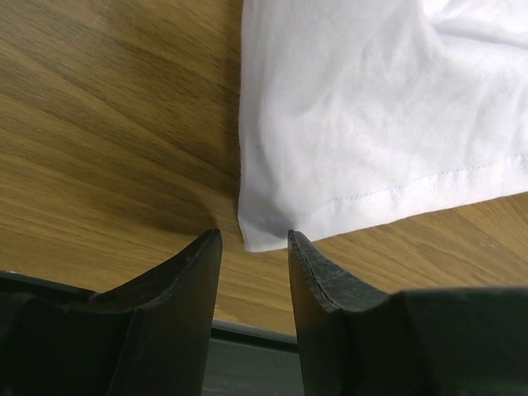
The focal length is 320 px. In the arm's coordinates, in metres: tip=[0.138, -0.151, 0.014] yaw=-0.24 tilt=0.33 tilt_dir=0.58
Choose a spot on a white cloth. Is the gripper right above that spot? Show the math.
White cloth: pixel (384, 107)
Spot straight below the gripper: (251, 230)
Error right in the image: about 0.054 m
Error up in the image: about 0.056 m
Image right, in the arm's axes = (cos(yaw), sin(yaw)) = (cos(-0.24), sin(-0.24)) = (0.971, -0.238)
Image up, in the arm's axes = (-sin(yaw), cos(yaw)) = (0.238, 0.971)
Move = error right * image right + error up * image up = 0.054 * (0.971, -0.238) + 0.056 * (0.238, 0.971) = (0.066, 0.042) m
Target = tip + move = (0.138, -0.151) + (0.066, 0.042) = (0.204, -0.109) m
Distance to move = sqrt(0.066^2 + 0.042^2) = 0.078 m
Lined up (within 0.02 m)? 0.078 >= 0.02, so no
